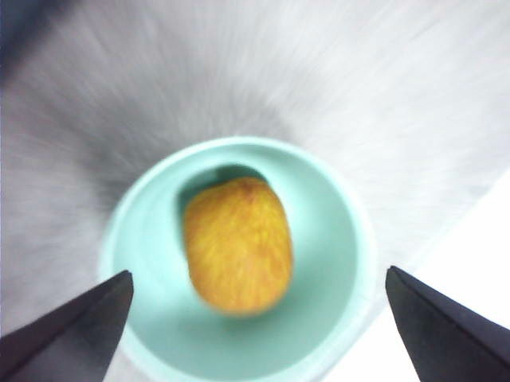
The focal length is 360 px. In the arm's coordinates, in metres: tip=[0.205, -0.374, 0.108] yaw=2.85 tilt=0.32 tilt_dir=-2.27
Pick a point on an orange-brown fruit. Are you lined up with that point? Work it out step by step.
Orange-brown fruit: pixel (238, 243)
Going straight down, the gripper lands at: (250, 248)
Offset right in the picture ~ -0.005 m
Offset up in the picture ~ 0.004 m
Picture right, in the arm's axes = (cos(yaw), sin(yaw)) = (cos(2.85), sin(2.85)) = (-0.958, 0.287)
Picture up, in the arm's axes = (-sin(yaw), cos(yaw)) = (-0.287, -0.958)
Move = offset right * picture right + offset up * picture up = -0.005 * (-0.958, 0.287) + 0.004 * (-0.287, -0.958) = (0.004, -0.005) m
Target = tip + move = (0.205, -0.374) + (0.004, -0.005) = (0.209, -0.379) m
Length of the move = sqrt(0.004**2 + (-0.005)**2) = 0.006 m
Lined up (within 0.02 m)? 0.006 < 0.02, so yes
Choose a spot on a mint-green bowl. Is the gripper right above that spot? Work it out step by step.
Mint-green bowl: pixel (335, 238)
Going straight down, the gripper lands at: (250, 248)
Offset right in the picture ~ 0.044 m
Offset up in the picture ~ 0.002 m
Picture right, in the arm's axes = (cos(yaw), sin(yaw)) = (cos(2.85), sin(2.85)) = (-0.958, 0.287)
Picture up, in the arm's axes = (-sin(yaw), cos(yaw)) = (-0.287, -0.958)
Move = offset right * picture right + offset up * picture up = 0.044 * (-0.958, 0.287) + 0.002 * (-0.287, -0.958) = (-0.043, 0.011) m
Target = tip + move = (0.205, -0.374) + (-0.043, 0.011) = (0.162, -0.363) m
Length of the move = sqrt((-0.043)**2 + 0.011**2) = 0.044 m
Lined up (within 0.02 m)? 0.044 >= 0.02, so no
